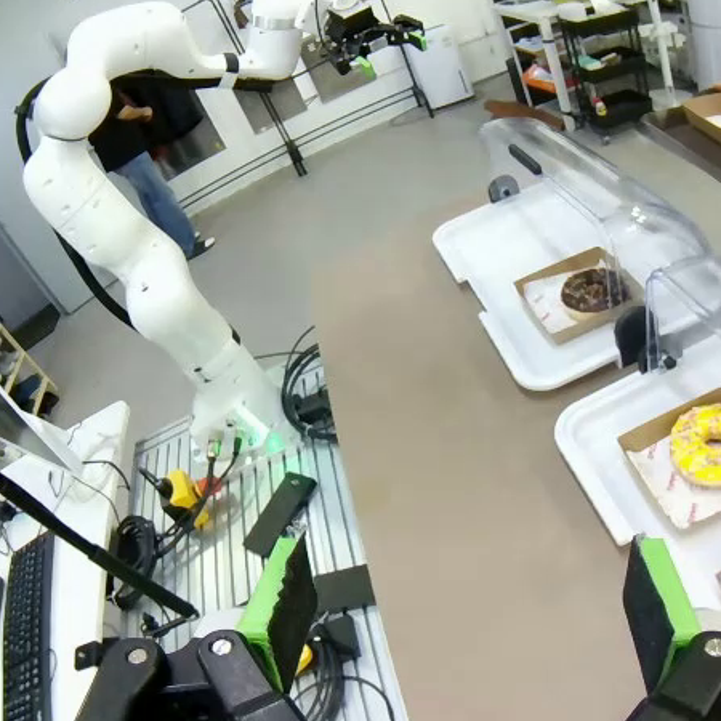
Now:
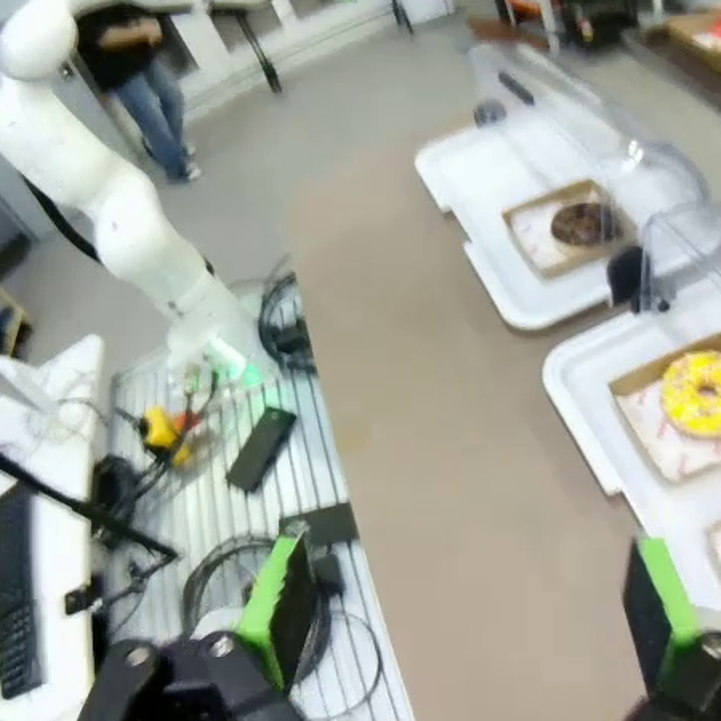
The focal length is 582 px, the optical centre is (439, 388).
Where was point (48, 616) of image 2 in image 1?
[57, 669]
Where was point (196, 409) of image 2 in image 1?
[218, 474]
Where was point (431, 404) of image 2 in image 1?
[447, 464]
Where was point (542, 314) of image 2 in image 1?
[554, 376]
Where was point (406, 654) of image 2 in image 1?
[418, 705]
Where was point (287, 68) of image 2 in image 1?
[312, 151]
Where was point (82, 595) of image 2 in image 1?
[93, 651]
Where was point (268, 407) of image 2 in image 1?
[288, 473]
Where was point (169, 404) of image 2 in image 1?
[191, 469]
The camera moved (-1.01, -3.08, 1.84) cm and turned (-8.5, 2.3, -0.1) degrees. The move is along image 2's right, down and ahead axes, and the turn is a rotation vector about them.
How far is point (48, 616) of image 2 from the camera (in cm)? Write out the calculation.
Match in image 1: (57, 669)
Lens distortion: too large to triangulate
Depth: about 74.6 cm
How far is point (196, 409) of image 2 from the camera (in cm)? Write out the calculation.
Match in image 1: (218, 474)
Lens distortion: too large to triangulate
Depth: about 93.0 cm
